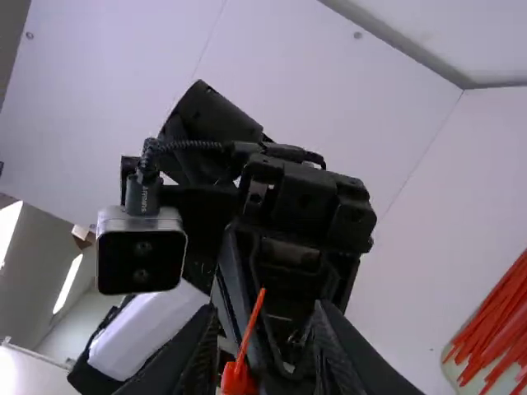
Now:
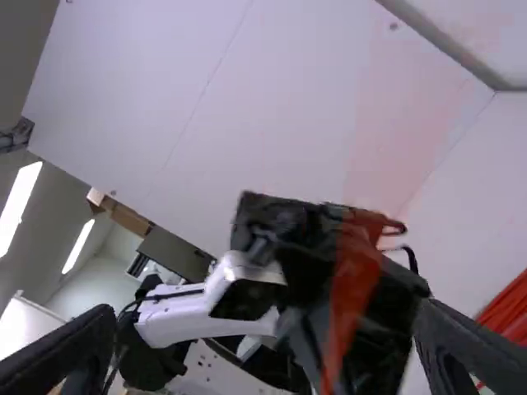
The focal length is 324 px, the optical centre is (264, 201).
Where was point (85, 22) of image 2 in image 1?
[49, 57]
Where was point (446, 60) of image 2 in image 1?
[413, 63]
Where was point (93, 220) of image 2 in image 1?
[81, 256]
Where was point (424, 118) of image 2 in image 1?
[399, 122]
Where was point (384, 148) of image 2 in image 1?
[363, 155]
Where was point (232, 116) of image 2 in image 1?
hidden
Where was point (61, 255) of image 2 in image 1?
[50, 295]
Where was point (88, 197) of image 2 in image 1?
[73, 232]
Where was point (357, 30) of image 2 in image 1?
[323, 41]
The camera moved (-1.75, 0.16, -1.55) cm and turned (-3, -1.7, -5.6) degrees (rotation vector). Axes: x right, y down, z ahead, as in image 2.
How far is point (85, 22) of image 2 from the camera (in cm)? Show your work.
Same point in image 1: (49, 57)
Lens distortion: small
Corrected for the turn = (49, 57) rotated by (3, 1.7, 5.6) degrees = (73, 19)
Parallax in x = 73 − 85 = -12 px
Pixels from centre = 73 − 264 = -191 px
Depth = (focal length × move right − pixels from centre × move ahead) / parallax = (324 × (-1.75) − (-191) × (-1.55)) / (-12) = (-567 − 296.05) / (-12) = -863.05 / (-12) = 71.9 cm
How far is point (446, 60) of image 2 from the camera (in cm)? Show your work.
Same point in image 1: (413, 63)
Lens distortion: small
Corrected for the turn = (413, 63) rotated by (3, 1.7, 5.6) degrees = (443, 57)
Parallax in x = 443 − 446 = -3 px, too small to triangulate
Depth by eye ≈ 74.1 cm
